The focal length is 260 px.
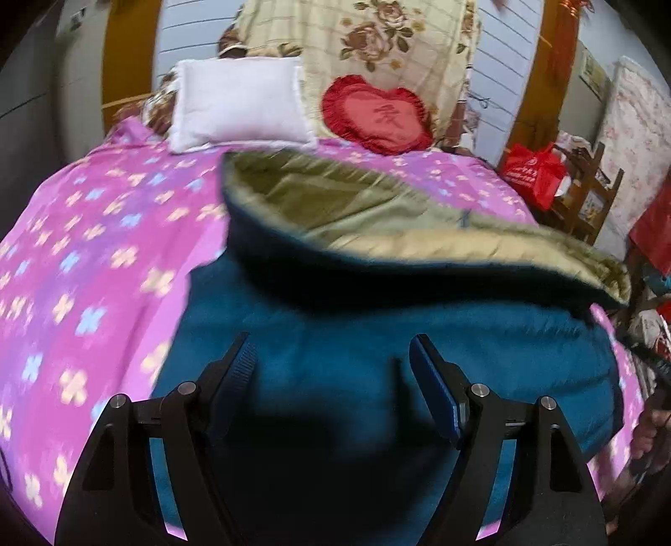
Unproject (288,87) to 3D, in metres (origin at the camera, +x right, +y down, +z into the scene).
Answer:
(-0.137, -0.584, 0.646)

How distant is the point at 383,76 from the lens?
79.8 centimetres

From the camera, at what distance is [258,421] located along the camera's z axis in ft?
0.354

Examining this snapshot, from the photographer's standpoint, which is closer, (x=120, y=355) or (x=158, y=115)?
(x=120, y=355)

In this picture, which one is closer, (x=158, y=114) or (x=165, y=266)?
(x=165, y=266)

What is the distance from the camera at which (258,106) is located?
592 mm

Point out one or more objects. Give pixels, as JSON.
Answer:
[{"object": "pink flowered bedspread", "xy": [84, 261]}]

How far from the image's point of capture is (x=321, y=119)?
83.6cm

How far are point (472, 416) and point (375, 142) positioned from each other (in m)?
0.942

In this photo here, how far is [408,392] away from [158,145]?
824 millimetres

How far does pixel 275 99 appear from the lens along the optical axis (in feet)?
2.027

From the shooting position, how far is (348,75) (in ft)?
2.542

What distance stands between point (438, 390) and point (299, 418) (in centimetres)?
6.9

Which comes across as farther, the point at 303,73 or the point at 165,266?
the point at 303,73

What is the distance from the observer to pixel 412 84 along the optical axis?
2.711 ft

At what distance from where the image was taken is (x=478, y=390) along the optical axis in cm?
6.8

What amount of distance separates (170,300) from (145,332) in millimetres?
45

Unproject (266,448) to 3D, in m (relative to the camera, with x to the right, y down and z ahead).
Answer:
(-0.031, 0.082, 0.099)
